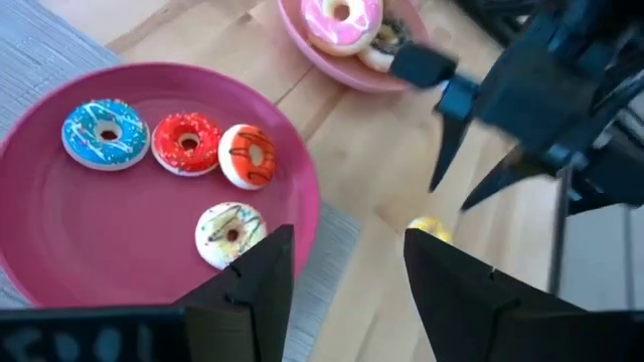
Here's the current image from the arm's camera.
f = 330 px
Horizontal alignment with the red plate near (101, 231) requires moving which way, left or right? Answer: left
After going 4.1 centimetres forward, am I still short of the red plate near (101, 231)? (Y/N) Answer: Y
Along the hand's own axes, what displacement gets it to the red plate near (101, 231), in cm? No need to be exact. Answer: left: 15 centimetres / down: 4 centimetres / forward: 9 centimetres
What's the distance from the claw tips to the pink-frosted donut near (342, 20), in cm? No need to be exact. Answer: ~28 centimetres
